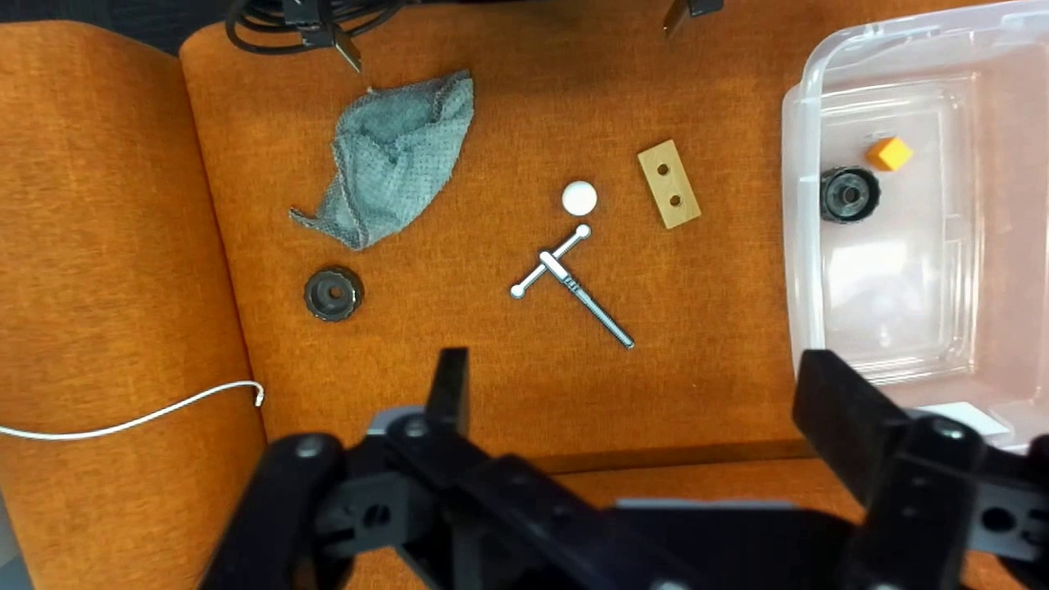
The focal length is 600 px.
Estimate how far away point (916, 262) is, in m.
0.668
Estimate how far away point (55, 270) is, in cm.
55.3
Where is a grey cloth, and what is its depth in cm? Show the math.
Position in the image: (401, 156)
Edges: (344, 245), (428, 80)
Apparent size = sqrt((428 - 344)**2 + (245 - 80)**2) = 185 px
True size ~ 20.1 cm
Depth = focal length * true size / apparent size = 600 * 20.1 / 185 = 65.2 cm
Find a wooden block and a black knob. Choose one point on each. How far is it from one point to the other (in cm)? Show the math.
Wooden block: at (669, 183), depth ~ 65.3 cm
Black knob: at (850, 193), depth ~ 63.2 cm
Gap across the image ~ 18.5 cm
Depth gap = 65.3 - 63.2 = 2.1 cm
Straight-line distance = sqrt(gap across the image**2 + depth gap**2) = sqrt(18.5**2 + 2.1**2) = 18.6 cm
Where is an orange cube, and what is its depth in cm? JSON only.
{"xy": [889, 154], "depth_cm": 61.9}
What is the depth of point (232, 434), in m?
0.685
